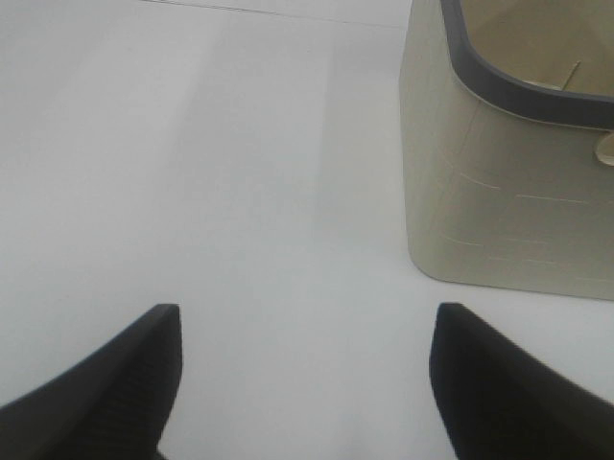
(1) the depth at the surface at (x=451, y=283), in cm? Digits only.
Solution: 40.8
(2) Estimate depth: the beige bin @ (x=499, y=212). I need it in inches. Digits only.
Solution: 12.7
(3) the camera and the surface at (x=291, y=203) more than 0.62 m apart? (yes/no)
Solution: no
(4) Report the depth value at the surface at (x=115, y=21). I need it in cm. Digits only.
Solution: 62.4
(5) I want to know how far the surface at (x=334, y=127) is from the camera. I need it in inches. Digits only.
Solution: 20.7
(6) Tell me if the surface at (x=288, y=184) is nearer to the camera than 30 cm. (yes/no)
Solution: no
